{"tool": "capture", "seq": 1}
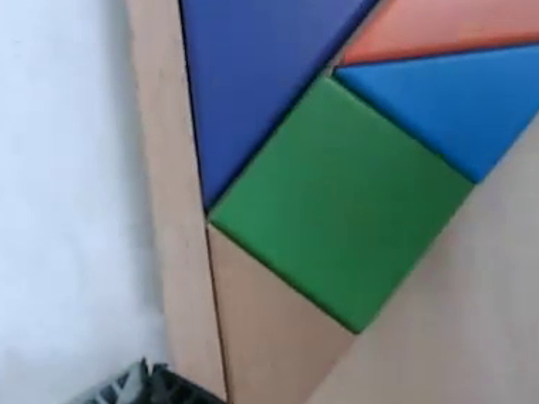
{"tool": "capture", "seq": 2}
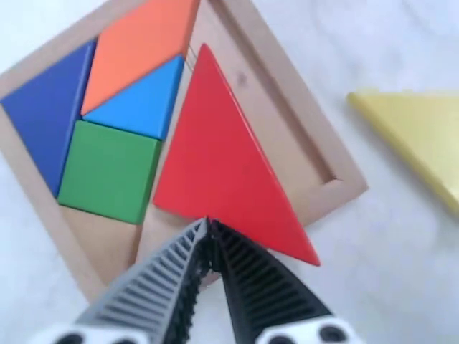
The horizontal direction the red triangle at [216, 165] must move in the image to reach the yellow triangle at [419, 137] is right.
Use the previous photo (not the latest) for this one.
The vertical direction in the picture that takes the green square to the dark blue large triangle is up.
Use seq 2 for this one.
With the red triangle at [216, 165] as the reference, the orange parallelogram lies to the left in the picture.
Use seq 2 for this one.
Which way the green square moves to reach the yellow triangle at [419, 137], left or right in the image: right.
